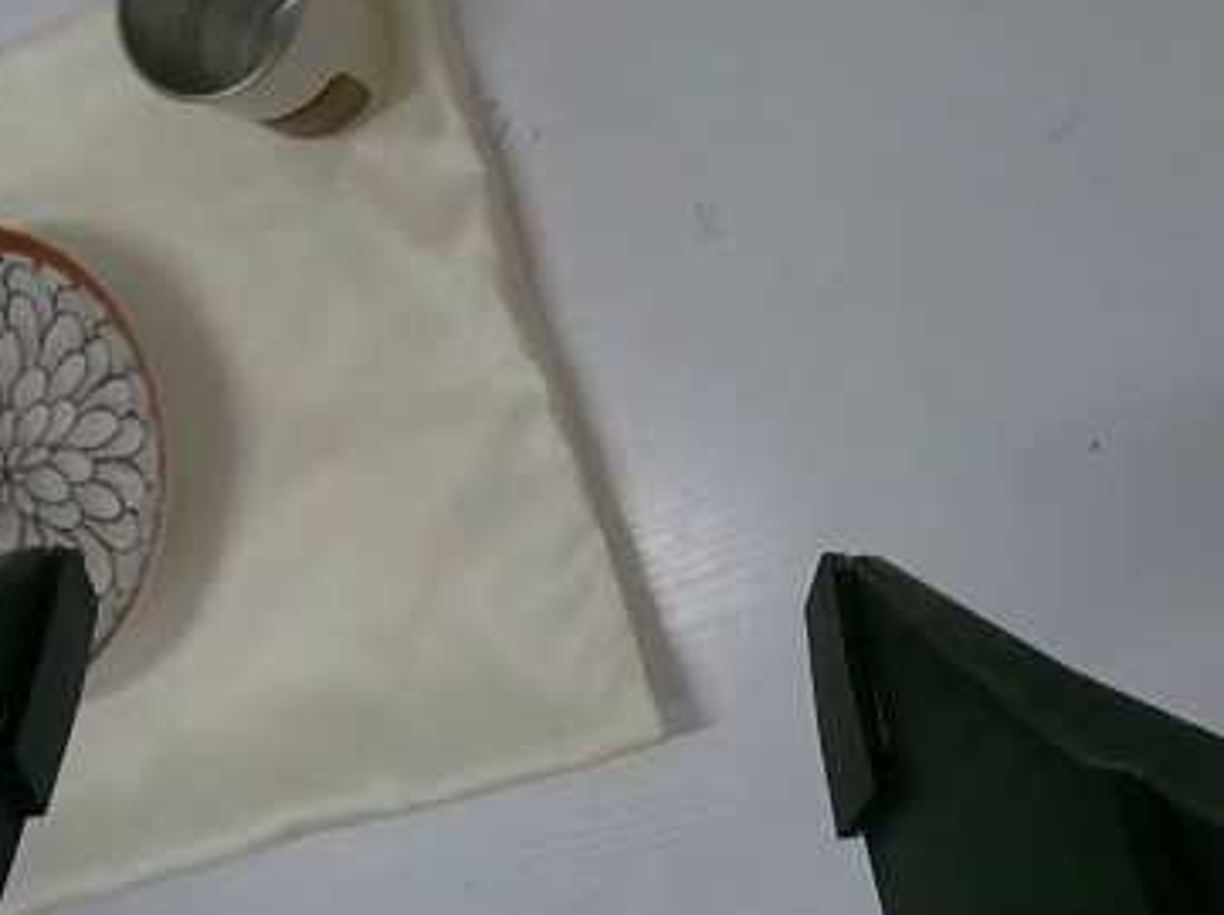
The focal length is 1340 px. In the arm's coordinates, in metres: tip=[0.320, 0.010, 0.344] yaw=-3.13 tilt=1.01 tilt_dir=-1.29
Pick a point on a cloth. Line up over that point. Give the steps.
Cloth: pixel (378, 625)
Where the gripper would land: (858, 543)
Offset right in the image ~ -0.178 m
Offset up in the image ~ -0.033 m
Image right, in the arm's axes = (cos(yaw), sin(yaw)) = (cos(-3.13), sin(-3.13)) = (-1.000, -0.012)
Image up, in the arm's axes = (-sin(yaw), cos(yaw)) = (0.012, -1.000)
Move = offset right * image right + offset up * image up = -0.178 * (-1.000, -0.012) + (-0.033) * (0.012, -1.000) = (0.178, 0.035) m
New position = tip + move = (0.320, 0.010) + (0.178, 0.035) = (0.498, 0.045) m
Distance to move = sqrt(0.178**2 + 0.035**2) = 0.181 m
Lined up to begin with (within 0.02 m)? 0.181 >= 0.02, so no
